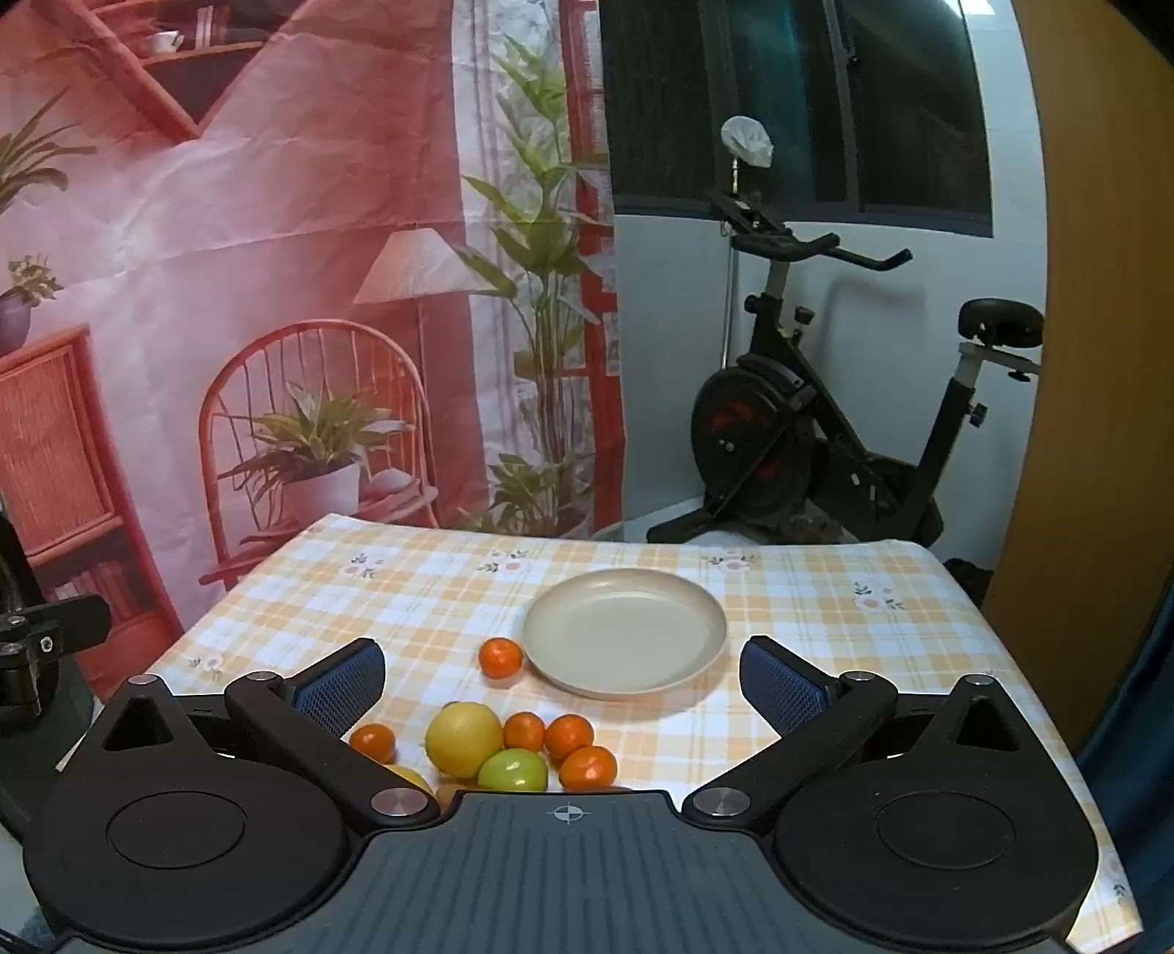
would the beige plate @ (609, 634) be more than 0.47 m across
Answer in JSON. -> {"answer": false}
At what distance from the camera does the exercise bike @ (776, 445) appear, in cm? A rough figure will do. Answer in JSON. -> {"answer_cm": 143}
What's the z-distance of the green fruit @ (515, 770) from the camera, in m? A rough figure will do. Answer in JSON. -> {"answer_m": 0.35}
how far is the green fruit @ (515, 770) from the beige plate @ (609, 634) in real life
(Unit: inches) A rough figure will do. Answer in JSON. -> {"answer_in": 8}
